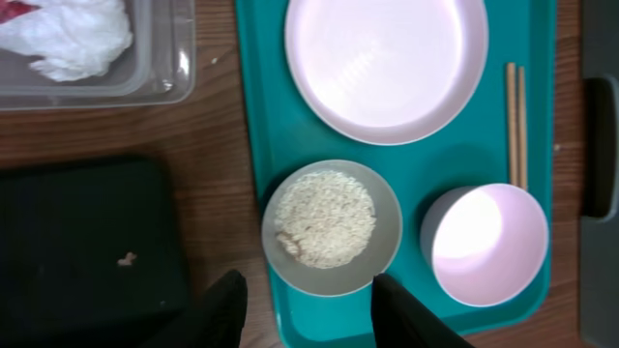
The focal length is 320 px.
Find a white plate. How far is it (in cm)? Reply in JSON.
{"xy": [388, 54], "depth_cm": 29.5}
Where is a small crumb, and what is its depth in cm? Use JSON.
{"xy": [126, 262], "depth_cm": 28.7}
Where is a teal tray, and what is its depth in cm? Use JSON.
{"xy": [458, 159], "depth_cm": 32.4}
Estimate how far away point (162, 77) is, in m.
0.272
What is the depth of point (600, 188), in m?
0.341
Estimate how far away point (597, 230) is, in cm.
34.1
